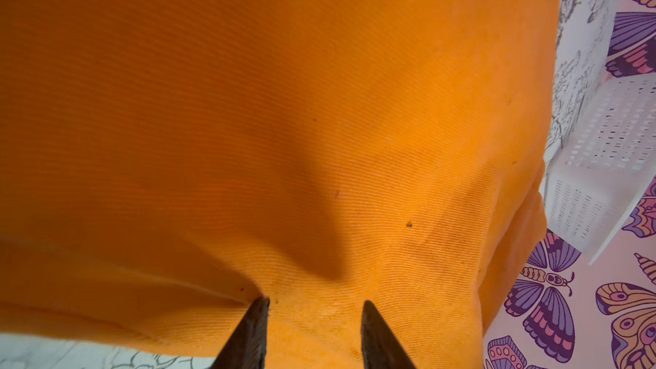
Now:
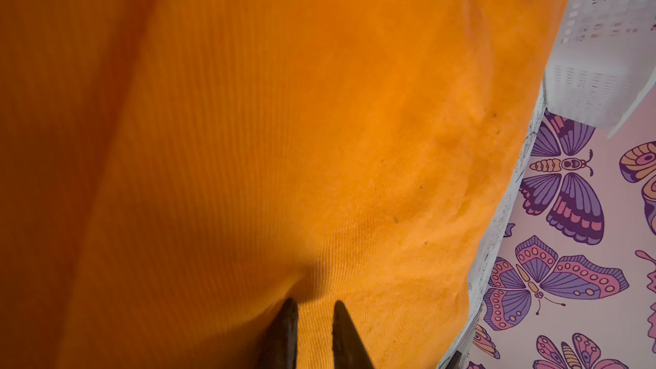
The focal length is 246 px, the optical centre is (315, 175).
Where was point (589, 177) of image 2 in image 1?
[568, 296]
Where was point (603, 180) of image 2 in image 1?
[579, 303]
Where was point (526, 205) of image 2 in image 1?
[507, 304]
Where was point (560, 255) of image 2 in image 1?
[529, 363]
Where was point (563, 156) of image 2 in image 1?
[548, 270]
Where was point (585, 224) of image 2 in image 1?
[557, 339]
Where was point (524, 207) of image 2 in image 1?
[505, 305]
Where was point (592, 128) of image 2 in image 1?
[577, 253]
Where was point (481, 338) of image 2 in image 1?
out of view
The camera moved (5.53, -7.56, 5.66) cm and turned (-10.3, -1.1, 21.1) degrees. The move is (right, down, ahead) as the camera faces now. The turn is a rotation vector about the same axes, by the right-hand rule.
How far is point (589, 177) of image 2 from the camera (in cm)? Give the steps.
In image 1: (568, 296)
Lens distortion: small, but non-square pixels can throw off triangulation
Depth ≈ 53.8 cm
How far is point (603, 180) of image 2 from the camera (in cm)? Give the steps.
In image 1: (579, 303)
Lens distortion: small, but non-square pixels can throw off triangulation
Depth ≈ 52.4 cm
